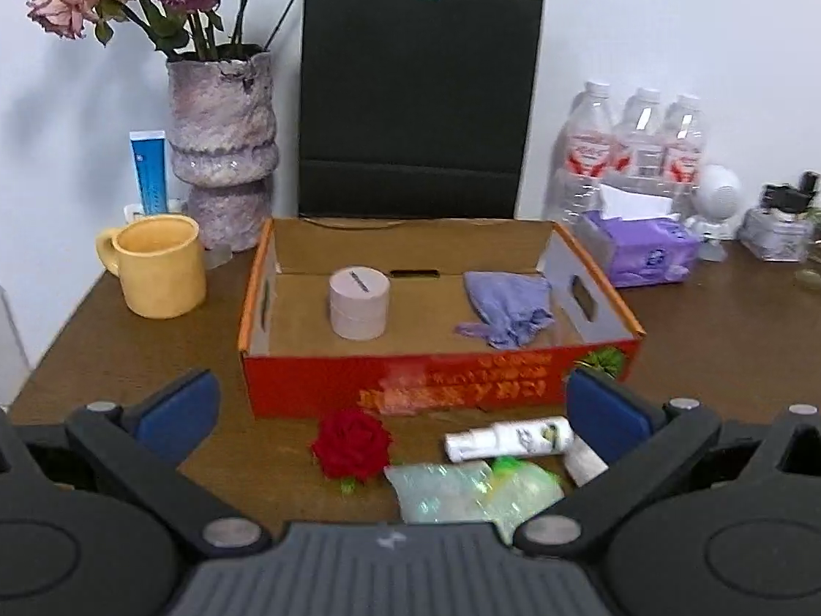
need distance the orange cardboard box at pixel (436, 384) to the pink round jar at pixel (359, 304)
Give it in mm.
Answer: 117
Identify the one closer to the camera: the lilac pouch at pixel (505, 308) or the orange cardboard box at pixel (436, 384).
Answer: orange cardboard box
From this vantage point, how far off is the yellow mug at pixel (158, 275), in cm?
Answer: 50.7
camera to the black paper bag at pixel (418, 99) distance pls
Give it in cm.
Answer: 57.0
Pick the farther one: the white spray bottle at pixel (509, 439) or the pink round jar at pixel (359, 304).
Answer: pink round jar
